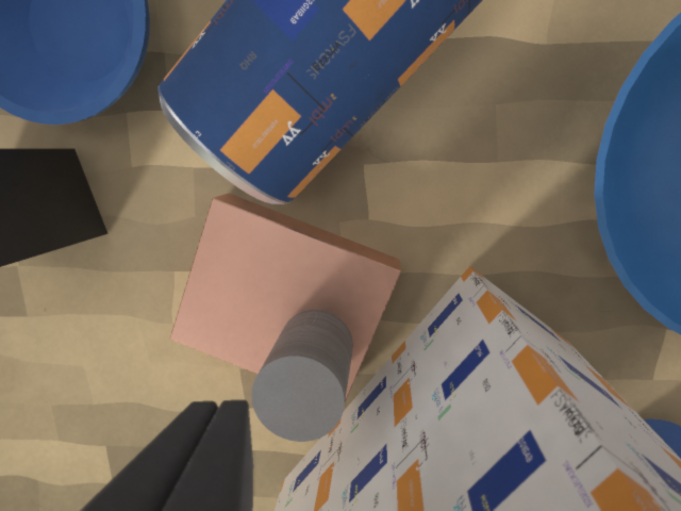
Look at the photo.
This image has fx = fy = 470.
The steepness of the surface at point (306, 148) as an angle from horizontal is 51 deg.
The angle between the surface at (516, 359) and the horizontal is 90 deg.
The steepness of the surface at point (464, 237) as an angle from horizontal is 0 deg.
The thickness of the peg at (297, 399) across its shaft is 3.4 cm.
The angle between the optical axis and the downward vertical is 14 deg.
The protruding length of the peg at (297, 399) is 4.9 cm.
